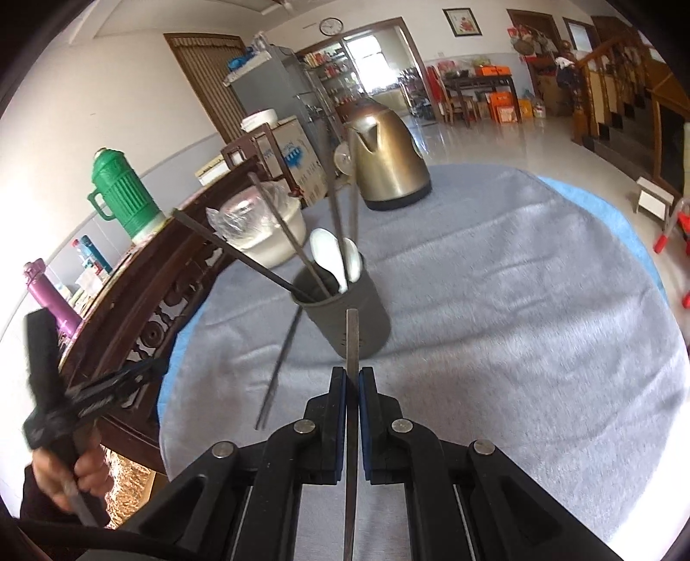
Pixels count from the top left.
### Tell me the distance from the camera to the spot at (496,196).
approx. 0.412m

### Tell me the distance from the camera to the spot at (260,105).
approx. 2.157m

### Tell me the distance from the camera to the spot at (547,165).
approx. 1.518m

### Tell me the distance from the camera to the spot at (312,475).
approx. 0.065m

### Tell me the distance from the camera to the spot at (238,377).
approx. 0.354m

